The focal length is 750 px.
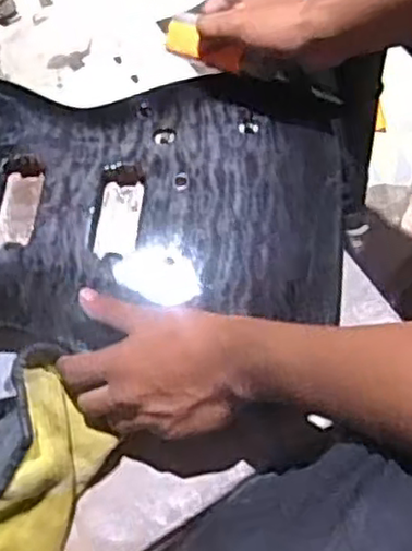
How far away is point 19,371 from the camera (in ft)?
1.972

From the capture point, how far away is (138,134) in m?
0.644

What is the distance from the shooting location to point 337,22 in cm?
55.4

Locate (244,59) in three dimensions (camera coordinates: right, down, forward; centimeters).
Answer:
(3.1, -17.7, 60.3)

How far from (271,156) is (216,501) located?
10.97 inches

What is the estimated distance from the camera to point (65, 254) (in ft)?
1.996

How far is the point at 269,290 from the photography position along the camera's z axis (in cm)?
59.6

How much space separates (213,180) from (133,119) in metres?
0.094

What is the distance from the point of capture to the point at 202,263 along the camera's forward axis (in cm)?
60.5

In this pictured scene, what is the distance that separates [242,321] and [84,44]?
1.239 ft

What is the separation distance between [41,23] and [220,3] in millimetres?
211

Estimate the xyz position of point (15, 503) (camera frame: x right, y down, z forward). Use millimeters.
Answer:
(-140, 165, 563)

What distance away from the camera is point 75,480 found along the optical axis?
58.6 cm

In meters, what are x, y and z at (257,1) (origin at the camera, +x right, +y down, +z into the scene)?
(0.043, -0.228, 0.610)

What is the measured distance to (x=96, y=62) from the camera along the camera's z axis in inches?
29.14

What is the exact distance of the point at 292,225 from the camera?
613 millimetres

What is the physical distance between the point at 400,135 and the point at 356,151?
47.6 cm
